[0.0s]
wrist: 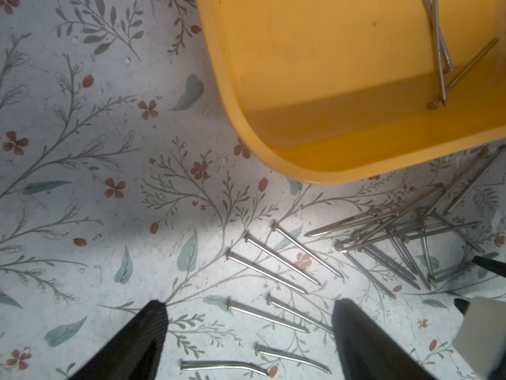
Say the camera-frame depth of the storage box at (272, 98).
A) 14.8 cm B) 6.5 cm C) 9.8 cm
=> A
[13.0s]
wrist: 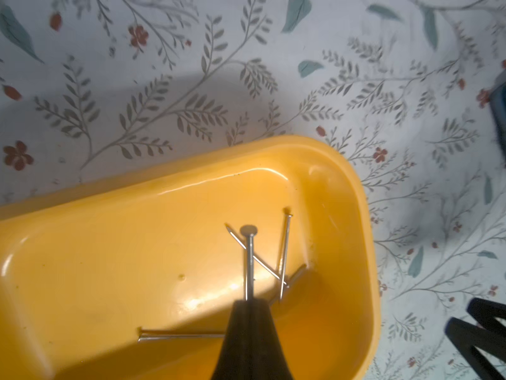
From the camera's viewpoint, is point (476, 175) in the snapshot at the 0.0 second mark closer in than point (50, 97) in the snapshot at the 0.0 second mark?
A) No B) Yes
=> A
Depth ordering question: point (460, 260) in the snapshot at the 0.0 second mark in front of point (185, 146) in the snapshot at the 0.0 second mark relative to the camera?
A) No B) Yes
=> A
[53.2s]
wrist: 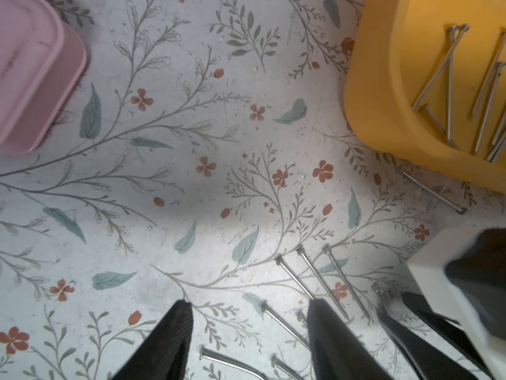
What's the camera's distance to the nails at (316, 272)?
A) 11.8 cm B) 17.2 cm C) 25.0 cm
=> B
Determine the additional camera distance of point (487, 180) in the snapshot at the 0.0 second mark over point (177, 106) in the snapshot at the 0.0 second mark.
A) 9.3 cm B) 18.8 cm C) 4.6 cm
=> C
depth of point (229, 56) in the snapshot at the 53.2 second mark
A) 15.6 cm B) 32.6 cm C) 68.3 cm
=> A
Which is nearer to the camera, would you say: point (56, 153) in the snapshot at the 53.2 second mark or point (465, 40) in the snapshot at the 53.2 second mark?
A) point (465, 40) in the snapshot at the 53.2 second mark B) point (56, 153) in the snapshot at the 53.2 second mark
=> B
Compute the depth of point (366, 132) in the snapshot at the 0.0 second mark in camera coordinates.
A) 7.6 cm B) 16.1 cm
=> B
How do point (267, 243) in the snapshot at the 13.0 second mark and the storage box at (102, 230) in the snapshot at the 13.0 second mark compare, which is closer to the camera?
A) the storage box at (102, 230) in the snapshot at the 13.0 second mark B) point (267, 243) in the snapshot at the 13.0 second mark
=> A
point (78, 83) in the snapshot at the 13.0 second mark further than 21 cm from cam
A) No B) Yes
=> A
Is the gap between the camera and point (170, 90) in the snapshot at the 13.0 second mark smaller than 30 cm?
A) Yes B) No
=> A
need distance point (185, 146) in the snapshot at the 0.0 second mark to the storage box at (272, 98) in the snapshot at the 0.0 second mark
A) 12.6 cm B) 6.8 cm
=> B
